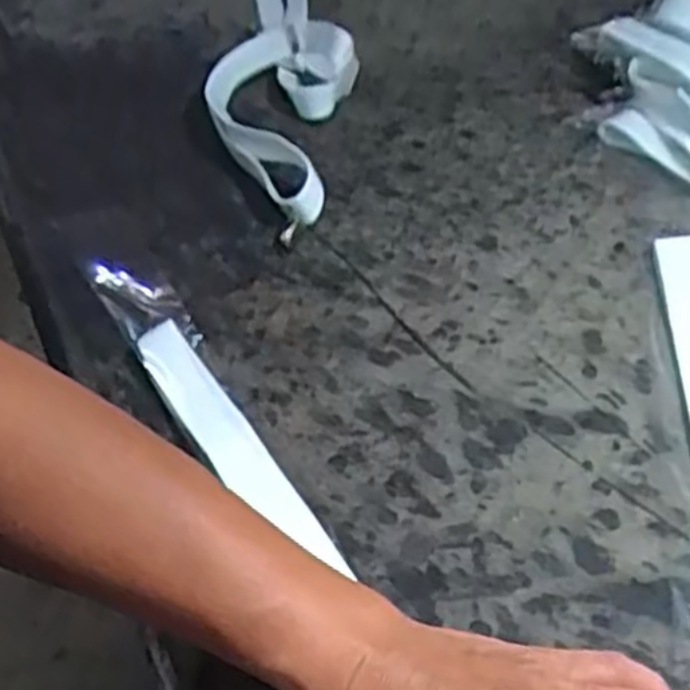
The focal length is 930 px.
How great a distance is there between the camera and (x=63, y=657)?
133.8cm

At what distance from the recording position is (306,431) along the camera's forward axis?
1.707ft

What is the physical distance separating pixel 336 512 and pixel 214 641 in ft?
0.442

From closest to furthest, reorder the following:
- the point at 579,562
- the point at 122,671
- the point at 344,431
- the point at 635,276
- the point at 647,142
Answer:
the point at 579,562 < the point at 344,431 < the point at 635,276 < the point at 647,142 < the point at 122,671

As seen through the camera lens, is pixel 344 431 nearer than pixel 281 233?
Yes

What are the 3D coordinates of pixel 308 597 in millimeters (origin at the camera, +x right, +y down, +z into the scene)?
(-14, 99, 359)

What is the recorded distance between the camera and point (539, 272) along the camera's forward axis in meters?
0.623

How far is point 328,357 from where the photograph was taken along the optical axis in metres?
0.566

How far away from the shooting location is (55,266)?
0.660m

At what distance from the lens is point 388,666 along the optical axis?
1.131 ft

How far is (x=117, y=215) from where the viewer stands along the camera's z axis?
711 mm

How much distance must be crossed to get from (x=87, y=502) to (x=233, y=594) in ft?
0.216

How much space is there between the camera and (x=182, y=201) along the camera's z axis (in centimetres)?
71.0

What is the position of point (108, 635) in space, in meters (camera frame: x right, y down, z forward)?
(-0.348, 0.428, 1.345)

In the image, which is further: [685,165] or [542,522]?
[685,165]

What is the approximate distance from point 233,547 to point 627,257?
1.273 feet

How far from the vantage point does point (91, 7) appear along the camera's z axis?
0.937 m

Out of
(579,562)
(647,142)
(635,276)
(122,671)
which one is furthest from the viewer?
(122,671)

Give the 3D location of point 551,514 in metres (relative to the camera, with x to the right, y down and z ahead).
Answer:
(0.105, 0.085, 0.464)

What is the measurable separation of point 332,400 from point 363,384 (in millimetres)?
21

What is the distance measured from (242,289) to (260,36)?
1.054 feet

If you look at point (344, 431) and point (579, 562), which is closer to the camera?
point (579, 562)

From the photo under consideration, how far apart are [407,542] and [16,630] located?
3.566ft
